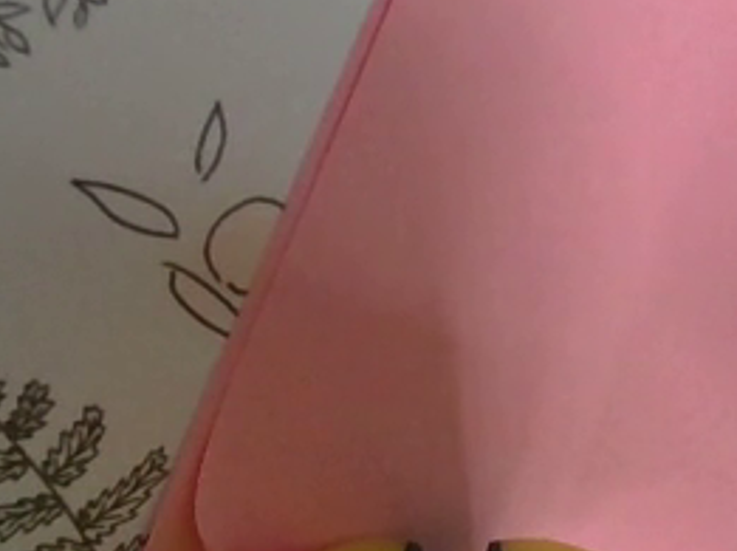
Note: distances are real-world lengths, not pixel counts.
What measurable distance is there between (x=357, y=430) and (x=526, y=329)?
0.054 ft

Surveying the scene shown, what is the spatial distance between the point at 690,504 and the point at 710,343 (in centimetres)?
1.8

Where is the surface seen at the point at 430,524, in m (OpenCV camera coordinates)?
(0.005, 0.021, 0.095)

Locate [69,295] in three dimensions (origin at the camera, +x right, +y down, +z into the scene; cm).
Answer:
(-1.9, 0.1, 7.3)

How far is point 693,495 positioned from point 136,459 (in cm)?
5.9

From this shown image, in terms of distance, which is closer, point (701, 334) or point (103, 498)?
point (103, 498)

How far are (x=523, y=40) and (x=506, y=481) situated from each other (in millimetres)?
39

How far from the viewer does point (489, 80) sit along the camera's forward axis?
0.081 meters

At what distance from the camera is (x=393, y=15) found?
7.6cm

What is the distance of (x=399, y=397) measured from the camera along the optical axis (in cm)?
8.8

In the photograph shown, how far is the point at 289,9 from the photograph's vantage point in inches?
2.83

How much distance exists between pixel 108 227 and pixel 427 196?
2.4cm

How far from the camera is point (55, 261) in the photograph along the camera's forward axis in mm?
71

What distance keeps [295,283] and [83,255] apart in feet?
0.051

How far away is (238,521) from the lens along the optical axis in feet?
0.281

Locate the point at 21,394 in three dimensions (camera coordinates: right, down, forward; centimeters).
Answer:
(-2.2, 0.8, 7.4)

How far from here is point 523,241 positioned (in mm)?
88

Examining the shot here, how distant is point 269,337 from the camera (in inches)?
3.18

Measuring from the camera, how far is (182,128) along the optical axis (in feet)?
0.235
